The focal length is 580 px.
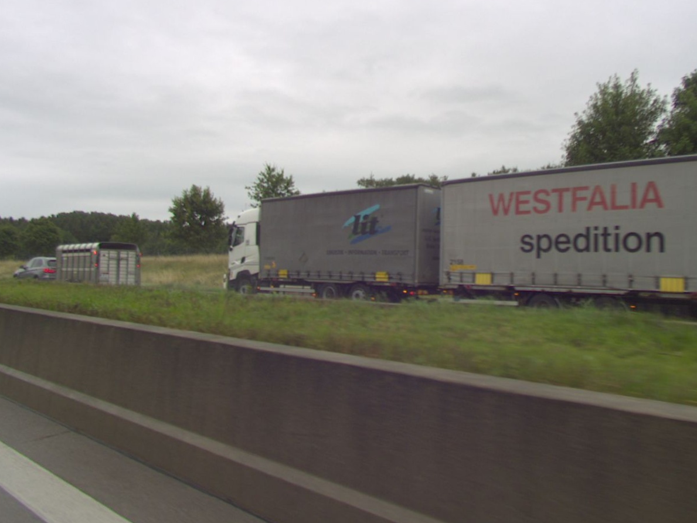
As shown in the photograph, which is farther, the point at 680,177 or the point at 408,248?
the point at 408,248

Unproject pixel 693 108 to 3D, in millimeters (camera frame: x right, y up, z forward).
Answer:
(20446, 8793, 33719)

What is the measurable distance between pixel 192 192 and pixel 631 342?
75.4 metres

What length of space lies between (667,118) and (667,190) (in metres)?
26.1

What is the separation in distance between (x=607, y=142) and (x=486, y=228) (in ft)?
78.6

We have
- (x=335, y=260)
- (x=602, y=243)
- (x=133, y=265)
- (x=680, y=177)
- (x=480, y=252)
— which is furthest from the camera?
(x=133, y=265)

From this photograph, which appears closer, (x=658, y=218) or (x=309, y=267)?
(x=658, y=218)

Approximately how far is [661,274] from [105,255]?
20816mm

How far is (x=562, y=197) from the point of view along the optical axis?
14.8 metres

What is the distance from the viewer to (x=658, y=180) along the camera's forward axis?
13282mm

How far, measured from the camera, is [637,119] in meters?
39.3

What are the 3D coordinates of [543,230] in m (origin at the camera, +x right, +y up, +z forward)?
(5.13, 0.78, 15.15)

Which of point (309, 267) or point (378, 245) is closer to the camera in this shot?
point (378, 245)

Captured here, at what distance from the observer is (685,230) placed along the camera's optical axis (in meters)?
12.9

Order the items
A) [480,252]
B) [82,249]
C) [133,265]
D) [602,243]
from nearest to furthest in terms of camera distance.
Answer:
[602,243], [480,252], [133,265], [82,249]

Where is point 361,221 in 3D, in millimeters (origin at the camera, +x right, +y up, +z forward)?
(442, 1324, 19535)

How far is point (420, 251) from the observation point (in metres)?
17.8

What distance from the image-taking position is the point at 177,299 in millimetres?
8161

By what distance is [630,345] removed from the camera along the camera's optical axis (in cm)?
399

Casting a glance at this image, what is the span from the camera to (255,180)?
6065 centimetres

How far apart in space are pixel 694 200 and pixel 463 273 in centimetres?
619

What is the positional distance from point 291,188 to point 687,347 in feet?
194

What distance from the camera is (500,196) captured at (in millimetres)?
17804
